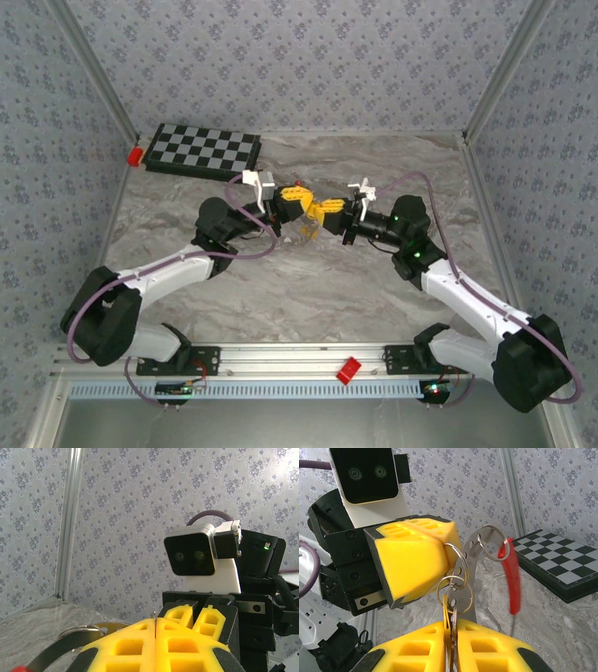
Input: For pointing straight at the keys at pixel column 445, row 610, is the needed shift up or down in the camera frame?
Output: Up.
